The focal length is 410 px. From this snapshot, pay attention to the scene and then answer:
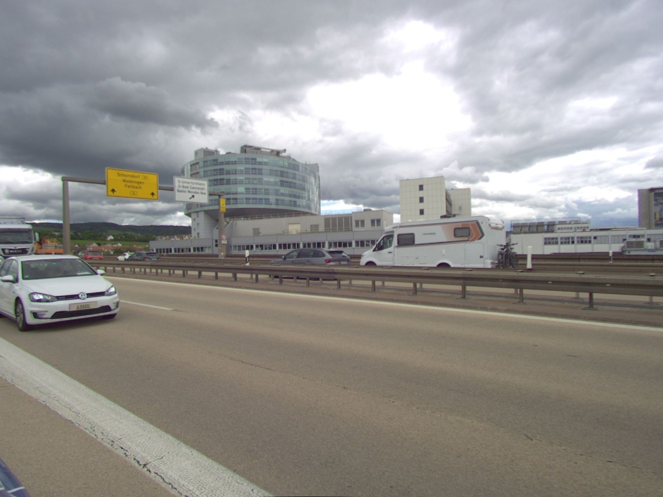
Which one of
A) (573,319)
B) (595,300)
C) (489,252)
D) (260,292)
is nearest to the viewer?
(573,319)

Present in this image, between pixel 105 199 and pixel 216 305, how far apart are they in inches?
1154

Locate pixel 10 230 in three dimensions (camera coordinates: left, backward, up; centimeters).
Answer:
(2343, -2907, 129)

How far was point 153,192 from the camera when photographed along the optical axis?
37.2 metres

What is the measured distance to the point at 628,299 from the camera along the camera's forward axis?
9.47 m

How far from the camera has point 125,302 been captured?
11.2m

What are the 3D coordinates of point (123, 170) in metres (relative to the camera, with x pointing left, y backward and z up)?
(18.19, -35.24, 6.58)

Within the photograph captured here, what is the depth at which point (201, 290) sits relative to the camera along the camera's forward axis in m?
13.9

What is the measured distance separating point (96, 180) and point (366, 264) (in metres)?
29.1

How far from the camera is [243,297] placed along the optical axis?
11.6m

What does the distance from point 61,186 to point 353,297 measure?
30.8 meters

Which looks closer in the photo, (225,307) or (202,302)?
(225,307)

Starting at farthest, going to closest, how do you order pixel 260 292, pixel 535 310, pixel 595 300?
pixel 260 292 > pixel 595 300 > pixel 535 310

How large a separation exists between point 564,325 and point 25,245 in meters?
34.8

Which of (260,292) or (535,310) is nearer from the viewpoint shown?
(535,310)

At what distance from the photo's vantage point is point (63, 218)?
1250 inches

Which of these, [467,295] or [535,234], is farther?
[535,234]

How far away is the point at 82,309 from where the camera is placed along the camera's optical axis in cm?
970

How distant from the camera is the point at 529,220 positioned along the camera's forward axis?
17.0m

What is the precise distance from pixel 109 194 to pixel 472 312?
1346 inches

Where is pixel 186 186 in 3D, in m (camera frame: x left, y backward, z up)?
(14.25, -39.77, 5.85)

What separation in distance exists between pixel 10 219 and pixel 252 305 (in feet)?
103

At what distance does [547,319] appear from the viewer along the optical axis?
754 centimetres
